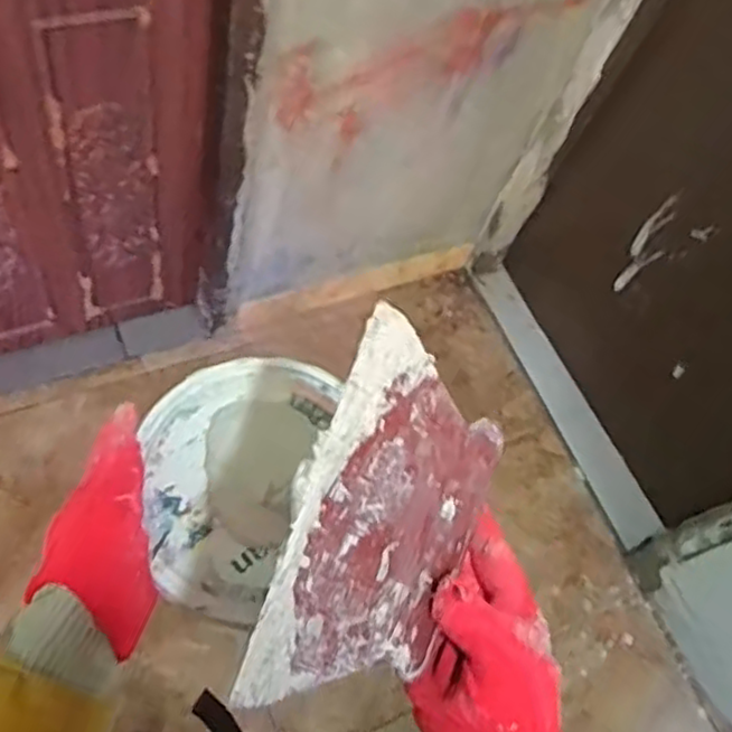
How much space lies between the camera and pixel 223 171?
1261 millimetres

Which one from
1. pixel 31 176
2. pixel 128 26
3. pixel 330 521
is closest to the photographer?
pixel 330 521

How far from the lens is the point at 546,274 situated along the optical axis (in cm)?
184.3

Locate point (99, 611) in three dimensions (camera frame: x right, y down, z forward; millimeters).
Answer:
(-149, 137, 427)

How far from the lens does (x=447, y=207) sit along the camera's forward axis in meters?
1.64

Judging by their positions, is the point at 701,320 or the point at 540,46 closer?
the point at 540,46

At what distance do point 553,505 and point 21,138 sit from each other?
48.76 inches

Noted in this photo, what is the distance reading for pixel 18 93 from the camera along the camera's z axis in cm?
102.4

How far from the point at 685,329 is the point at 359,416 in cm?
133.8

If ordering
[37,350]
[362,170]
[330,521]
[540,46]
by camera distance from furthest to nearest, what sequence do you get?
[37,350]
[362,170]
[540,46]
[330,521]

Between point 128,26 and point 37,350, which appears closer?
point 128,26

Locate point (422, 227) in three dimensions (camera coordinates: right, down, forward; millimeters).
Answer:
(124, -304, 1677)

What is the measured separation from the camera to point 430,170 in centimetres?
149.6

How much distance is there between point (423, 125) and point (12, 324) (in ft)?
2.82

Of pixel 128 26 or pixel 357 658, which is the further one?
pixel 128 26

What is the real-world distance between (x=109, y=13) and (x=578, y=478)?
131.7 cm

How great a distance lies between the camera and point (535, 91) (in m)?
1.37

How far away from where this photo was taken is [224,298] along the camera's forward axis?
1573 millimetres

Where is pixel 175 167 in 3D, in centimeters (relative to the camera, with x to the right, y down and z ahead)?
(-32.0, -33.3, 128.0)

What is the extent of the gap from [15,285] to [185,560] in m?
1.07

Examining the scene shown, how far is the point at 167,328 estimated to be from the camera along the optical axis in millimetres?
1641

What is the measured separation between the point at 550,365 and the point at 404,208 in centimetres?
56.3

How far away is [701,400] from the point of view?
1.48m
